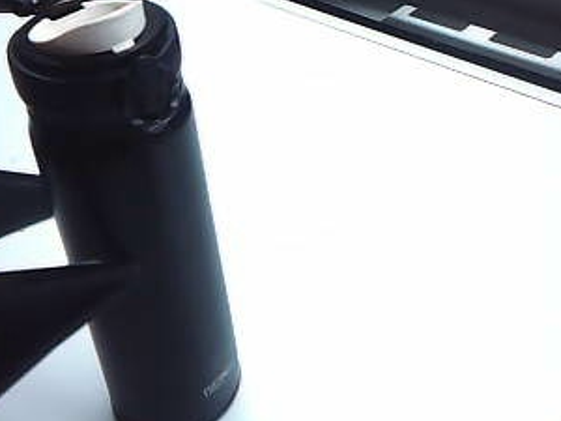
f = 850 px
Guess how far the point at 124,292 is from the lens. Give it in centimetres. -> 34.3 cm
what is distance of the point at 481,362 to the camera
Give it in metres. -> 0.429 m
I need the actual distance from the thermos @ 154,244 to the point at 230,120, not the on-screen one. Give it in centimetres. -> 28.1 cm
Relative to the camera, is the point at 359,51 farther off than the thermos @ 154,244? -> yes
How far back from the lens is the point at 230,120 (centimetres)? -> 60.5 cm
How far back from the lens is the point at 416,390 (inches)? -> 16.6 in
